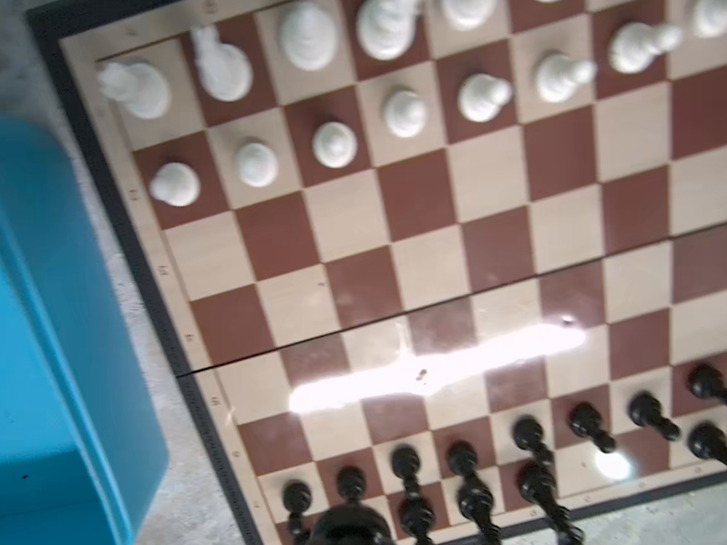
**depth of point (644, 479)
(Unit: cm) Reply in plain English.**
I'd say 23.8cm.

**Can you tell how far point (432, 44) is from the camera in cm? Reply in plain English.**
The camera is 17.7cm from point (432, 44).

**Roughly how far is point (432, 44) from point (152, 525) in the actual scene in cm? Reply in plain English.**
roughly 27.2cm

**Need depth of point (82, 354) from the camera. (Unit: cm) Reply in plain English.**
That's 16.6cm.

